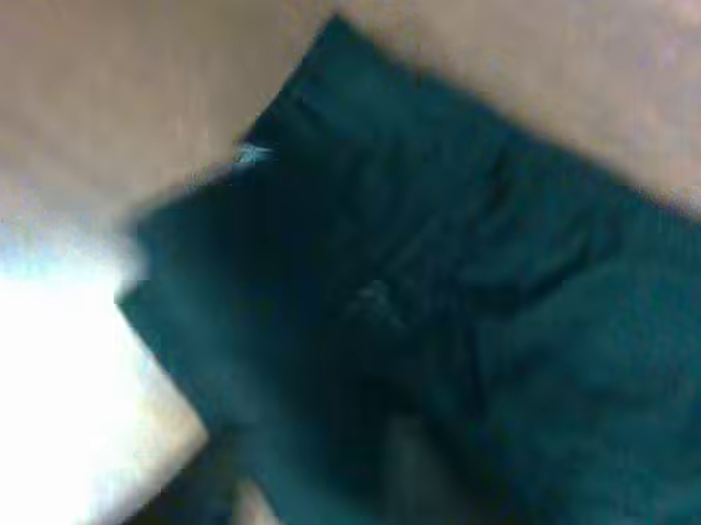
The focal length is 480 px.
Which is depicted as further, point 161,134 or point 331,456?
point 161,134

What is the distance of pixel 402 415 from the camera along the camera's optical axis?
268 millimetres

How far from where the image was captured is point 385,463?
0.264m

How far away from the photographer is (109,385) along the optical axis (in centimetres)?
28.5

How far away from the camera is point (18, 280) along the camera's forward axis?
11.65 inches

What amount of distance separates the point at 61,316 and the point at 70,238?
5.0cm

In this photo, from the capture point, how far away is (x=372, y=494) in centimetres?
26.2

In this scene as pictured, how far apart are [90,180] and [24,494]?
0.664 feet

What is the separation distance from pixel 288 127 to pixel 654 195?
0.202 meters

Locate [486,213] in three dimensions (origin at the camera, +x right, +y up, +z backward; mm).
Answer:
(74, 27, -265)

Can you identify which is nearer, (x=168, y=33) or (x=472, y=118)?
(x=472, y=118)

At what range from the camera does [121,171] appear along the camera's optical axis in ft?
0.964

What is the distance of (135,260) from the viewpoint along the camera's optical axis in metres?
0.289

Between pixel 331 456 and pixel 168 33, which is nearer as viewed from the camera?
pixel 331 456

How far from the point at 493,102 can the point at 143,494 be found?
0.303 metres

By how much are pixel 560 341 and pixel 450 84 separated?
0.152 meters

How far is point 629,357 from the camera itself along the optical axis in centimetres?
25.3

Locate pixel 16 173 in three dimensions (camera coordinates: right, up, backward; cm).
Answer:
(-22.0, 5.9, -30.1)

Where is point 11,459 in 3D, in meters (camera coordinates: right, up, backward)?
(-0.215, -0.125, -0.289)

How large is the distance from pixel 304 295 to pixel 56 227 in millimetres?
167

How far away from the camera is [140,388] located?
282 millimetres
